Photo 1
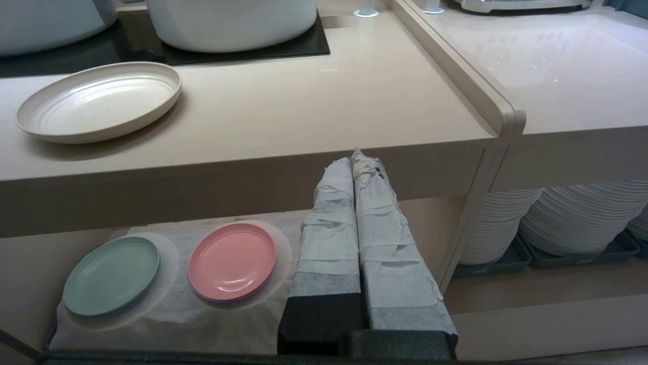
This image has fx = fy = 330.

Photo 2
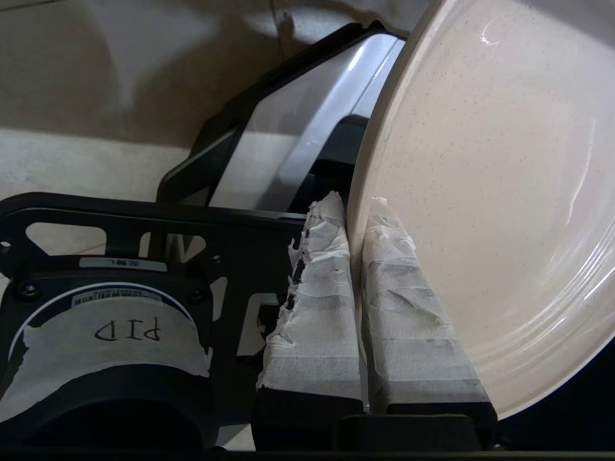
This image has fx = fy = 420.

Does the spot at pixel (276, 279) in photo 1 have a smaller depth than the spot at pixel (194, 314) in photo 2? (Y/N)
N
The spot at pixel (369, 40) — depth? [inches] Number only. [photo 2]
17.0
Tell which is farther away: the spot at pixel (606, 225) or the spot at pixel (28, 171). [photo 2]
spot at pixel (28, 171)
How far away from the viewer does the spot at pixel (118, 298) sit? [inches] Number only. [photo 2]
7.5
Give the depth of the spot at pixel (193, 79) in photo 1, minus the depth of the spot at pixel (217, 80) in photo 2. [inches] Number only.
-5.0
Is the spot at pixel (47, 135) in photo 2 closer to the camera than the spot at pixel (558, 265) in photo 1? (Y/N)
Y
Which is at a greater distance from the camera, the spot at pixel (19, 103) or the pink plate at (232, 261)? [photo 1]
pink plate at (232, 261)
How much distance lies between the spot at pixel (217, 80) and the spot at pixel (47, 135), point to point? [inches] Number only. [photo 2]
9.8
